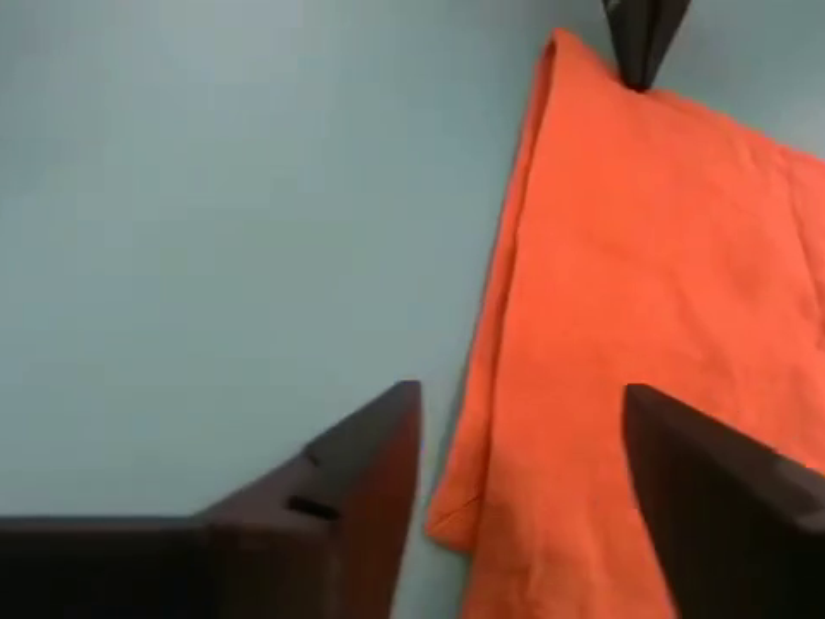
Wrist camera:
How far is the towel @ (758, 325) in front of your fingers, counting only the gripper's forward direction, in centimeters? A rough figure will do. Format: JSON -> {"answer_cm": 8}
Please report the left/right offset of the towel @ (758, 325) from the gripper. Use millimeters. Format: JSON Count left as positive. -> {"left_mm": -90}
